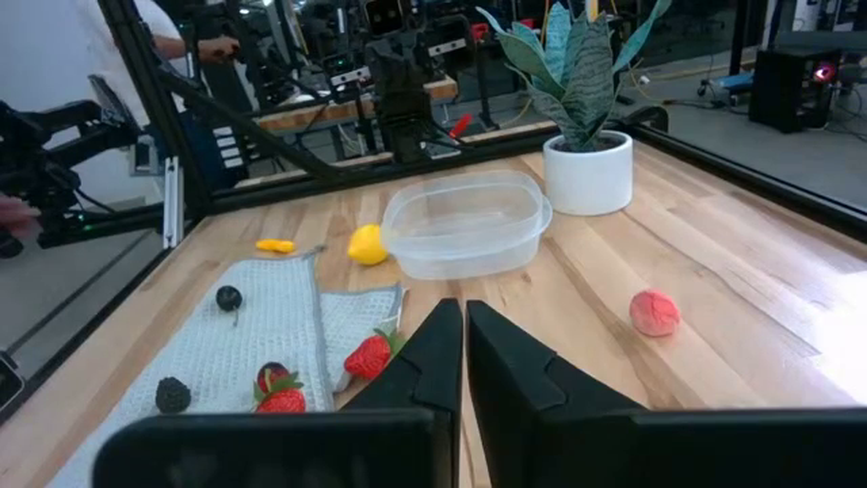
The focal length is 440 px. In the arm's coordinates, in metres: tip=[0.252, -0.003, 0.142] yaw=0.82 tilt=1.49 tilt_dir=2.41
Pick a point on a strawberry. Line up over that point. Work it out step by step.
Strawberry: at (366, 363)
Going straight down, the gripper lands: below the picture
Error right in the picture: about -0.081 m
Error up in the picture: about 0.146 m
Picture right, in the arm's axes = (cos(yaw), sin(yaw)) = (cos(0.82), sin(0.82)) = (0.682, 0.731)
Picture up, in the arm's axes = (-sin(yaw), cos(yaw)) = (-0.731, 0.682)
Move = error right * picture right + error up * picture up = -0.081 * (0.682, 0.731) + 0.146 * (-0.731, 0.682) = (-0.162, 0.040) m
Goal = tip + move = (0.252, -0.003) + (-0.162, 0.040) = (0.090, 0.037) m
Distance to move = sqrt((-0.162)^2 + 0.040^2) = 0.167 m
Lined up before the move (within 0.02 m)? 0.167 >= 0.02, so no
